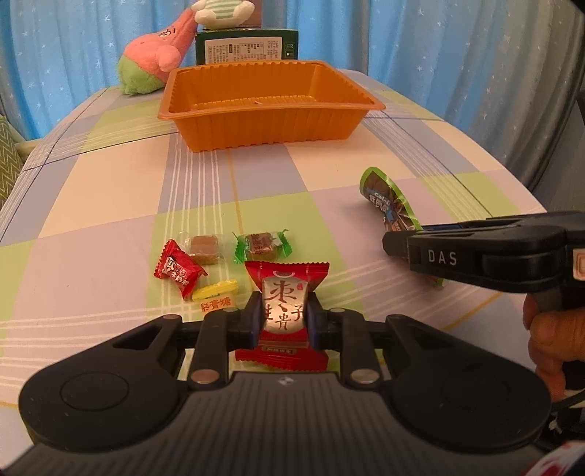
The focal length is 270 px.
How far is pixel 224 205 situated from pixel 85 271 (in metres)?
0.141

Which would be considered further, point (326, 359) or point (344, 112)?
point (344, 112)

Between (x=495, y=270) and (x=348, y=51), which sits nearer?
(x=495, y=270)

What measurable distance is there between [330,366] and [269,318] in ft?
0.174

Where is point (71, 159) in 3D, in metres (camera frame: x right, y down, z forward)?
(-0.315, -0.105, 0.299)

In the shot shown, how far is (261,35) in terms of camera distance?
428 mm

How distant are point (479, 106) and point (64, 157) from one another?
1.301 m

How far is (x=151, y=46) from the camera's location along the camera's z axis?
427mm

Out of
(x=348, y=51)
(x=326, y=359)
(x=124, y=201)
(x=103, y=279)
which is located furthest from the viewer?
(x=348, y=51)

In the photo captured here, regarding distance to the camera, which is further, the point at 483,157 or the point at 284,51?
the point at 284,51

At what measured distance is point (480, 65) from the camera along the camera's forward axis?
0.687m

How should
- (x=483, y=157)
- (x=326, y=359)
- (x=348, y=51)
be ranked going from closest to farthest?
1. (x=326, y=359)
2. (x=483, y=157)
3. (x=348, y=51)

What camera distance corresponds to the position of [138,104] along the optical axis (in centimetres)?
44.2

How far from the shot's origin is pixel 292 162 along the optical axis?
305 millimetres

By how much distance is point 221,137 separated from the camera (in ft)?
0.980

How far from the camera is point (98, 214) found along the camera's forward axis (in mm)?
228

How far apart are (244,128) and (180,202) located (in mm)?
116

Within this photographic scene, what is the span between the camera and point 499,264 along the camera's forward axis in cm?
8.1

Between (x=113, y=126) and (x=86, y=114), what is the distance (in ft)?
0.519

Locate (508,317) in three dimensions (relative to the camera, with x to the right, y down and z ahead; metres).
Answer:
(0.195, 0.075, 0.169)

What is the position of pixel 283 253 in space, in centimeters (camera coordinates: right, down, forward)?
(-0.1, 1.6, 20.0)

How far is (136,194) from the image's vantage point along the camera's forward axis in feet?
0.826

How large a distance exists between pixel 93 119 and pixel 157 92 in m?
0.153
